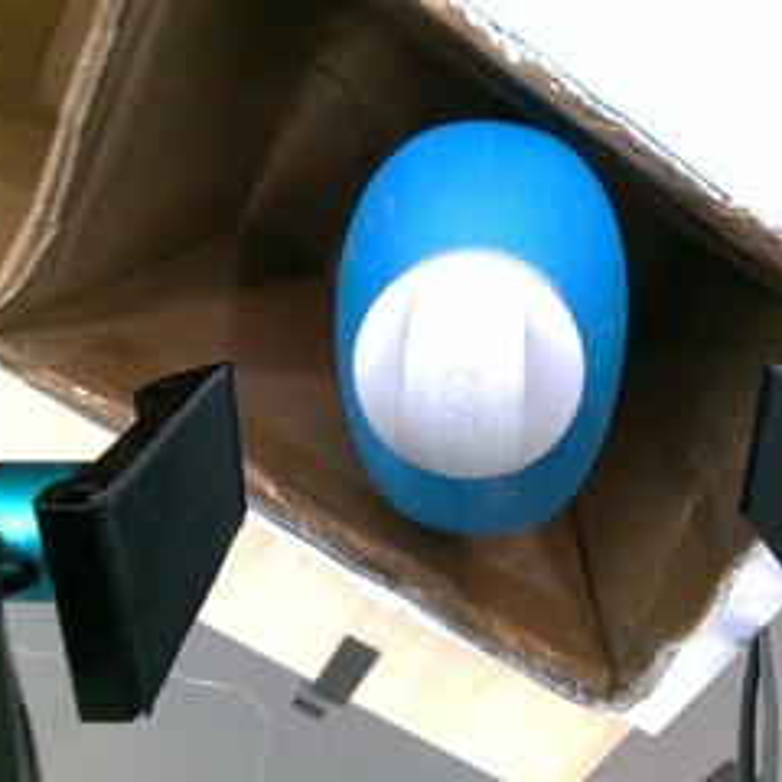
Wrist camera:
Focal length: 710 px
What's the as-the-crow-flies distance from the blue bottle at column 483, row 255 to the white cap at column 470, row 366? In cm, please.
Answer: I'd say 1.5 cm.
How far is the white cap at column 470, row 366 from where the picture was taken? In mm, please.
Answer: 89 mm.
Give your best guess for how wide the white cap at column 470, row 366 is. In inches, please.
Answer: I'd estimate 1.2 in.
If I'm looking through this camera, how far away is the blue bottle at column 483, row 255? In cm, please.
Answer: Estimated at 9.2 cm.
